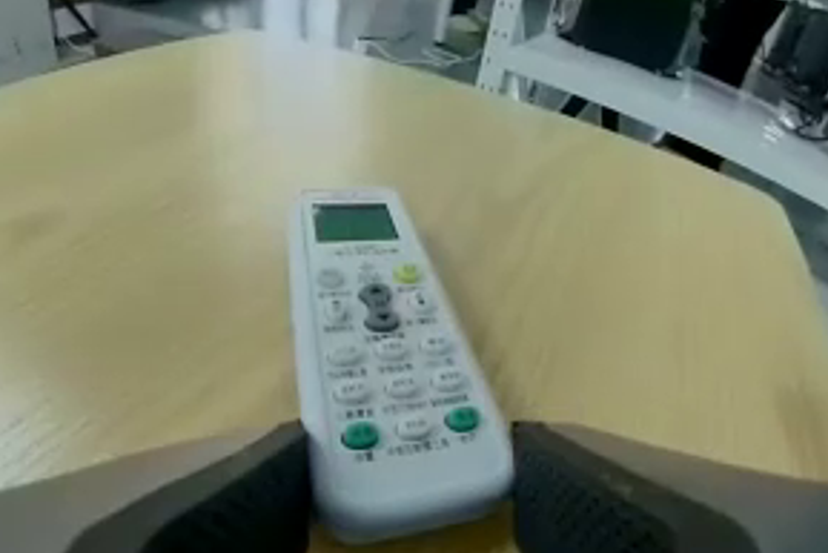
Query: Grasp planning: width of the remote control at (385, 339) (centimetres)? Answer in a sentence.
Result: The true width of the remote control at (385, 339) is 4.3 cm.
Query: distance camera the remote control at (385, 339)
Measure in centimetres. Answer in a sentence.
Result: The image puts the remote control at (385, 339) at a depth of 10.7 cm.
